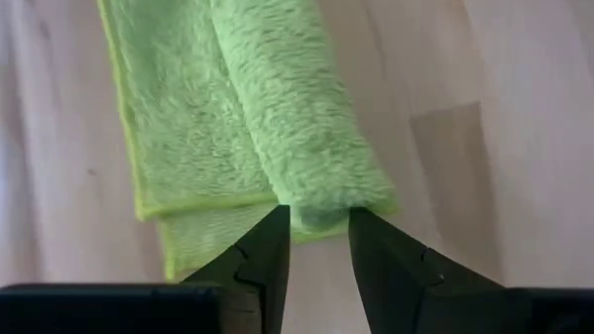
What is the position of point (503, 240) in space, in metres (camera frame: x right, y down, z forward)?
(0.083, 0.030, 0.129)

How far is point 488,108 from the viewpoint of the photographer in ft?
0.438

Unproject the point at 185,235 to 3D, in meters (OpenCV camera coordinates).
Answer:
(-0.046, 0.029, 0.134)

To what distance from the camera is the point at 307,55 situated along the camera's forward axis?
0.380ft

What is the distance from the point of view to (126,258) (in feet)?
0.450

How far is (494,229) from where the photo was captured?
12.9cm

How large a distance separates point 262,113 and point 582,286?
0.142 meters

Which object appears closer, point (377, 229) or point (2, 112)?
point (377, 229)

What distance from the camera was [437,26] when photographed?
13.8 centimetres

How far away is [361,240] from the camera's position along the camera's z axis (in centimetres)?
9.1

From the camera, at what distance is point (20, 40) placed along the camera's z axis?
149 millimetres

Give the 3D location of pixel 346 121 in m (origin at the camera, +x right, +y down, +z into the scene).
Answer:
(0.017, -0.016, 0.111)

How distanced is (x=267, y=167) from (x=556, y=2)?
0.142m

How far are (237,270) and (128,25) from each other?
0.132m

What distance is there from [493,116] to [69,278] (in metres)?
0.194

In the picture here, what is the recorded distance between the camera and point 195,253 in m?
0.133

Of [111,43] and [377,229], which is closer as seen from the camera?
[377,229]

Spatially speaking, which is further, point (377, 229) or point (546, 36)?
point (546, 36)

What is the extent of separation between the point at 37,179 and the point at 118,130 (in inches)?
1.70

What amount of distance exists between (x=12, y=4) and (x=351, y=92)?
165 mm

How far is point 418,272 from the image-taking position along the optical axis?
0.210 feet
